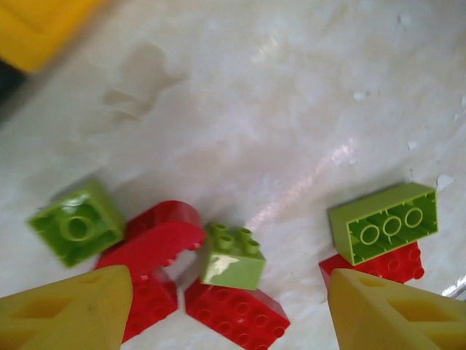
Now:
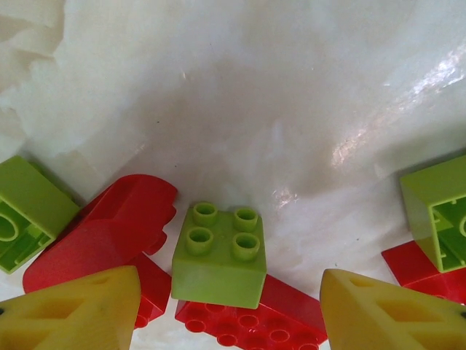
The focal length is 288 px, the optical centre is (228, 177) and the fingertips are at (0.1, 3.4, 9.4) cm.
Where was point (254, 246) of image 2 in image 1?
[257, 245]
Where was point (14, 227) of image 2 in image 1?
[91, 228]
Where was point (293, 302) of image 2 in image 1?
[267, 299]
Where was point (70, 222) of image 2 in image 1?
[127, 230]
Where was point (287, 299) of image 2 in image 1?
[263, 296]
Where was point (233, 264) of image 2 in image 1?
[248, 256]
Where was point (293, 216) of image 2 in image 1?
[269, 236]
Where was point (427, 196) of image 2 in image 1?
[345, 217]
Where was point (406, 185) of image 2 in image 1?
[333, 214]
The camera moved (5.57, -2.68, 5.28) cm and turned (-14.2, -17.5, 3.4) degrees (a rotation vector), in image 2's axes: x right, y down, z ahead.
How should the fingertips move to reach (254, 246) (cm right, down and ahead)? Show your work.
In image 1: (257, 245)
Lens distortion: small
Corrected for the turn = (257, 245) rotated by (14.2, 17.5, -3.4) degrees = (352, 170)
Disparity in x = 352 − 254 = 98 px
Pixels from centre = 352 − 228 = 124 px
Depth = (focal length × move right − pixels from centre × move ahead) ÷ disparity = (288 × 5.57 − 124 × 5.28) ÷ 98 = (1604.16 − 654.72) ÷ 98 = 949.44 ÷ 98 = 9.7 cm
Right of the camera = (x − centre x) × depth ÷ focal length = (254 − 228) × 9.7 ÷ 288 = 0.9 cm
Down from the camera = (y − centre y) × depth ÷ focal length = (246 − 177) × 9.7 ÷ 288 = 2.3 cm
Offset = (right, down, depth) − fingertips = (0.9, 2.3, 9.7) − (0.1, 3.4, 9.4) = (0.8, -1.1, 0.3) cm
Between the fingers? maybe
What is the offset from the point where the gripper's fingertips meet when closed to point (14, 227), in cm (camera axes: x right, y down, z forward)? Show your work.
In image 1: (91, 228)
Lens distortion: small
Corrected for the turn = (91, 228) rotated by (14.2, 17.5, -3.4) degrees = (190, 159)
Disparity in x = 190 − 14 = 176 px
Pixels from centre = 190 − 228 = -38 px
Depth = (focal length × move right − pixels from centre × move ahead) ÷ disparity = (288 × 5.57 − (-38) × 5.28) ÷ 176 = (1604.16 − (-200.64)) ÷ 176 = 1804.8 ÷ 176 = 10.3 cm
Right of the camera = (x − centre x) × depth ÷ focal length = (14 − 228) × 10.3 ÷ 288 = -7.7 cm
Down from the camera = (y − centre y) × depth ÷ focal length = (227 − 177) × 10.3 ÷ 288 = 1.8 cm
Offset = (right, down, depth) − fingertips = (-7.7, 1.8, 10.3) − (0.1, 3.4, 9.4) = (-7.8, -1.6, 0.9) cm
Between the fingers? no
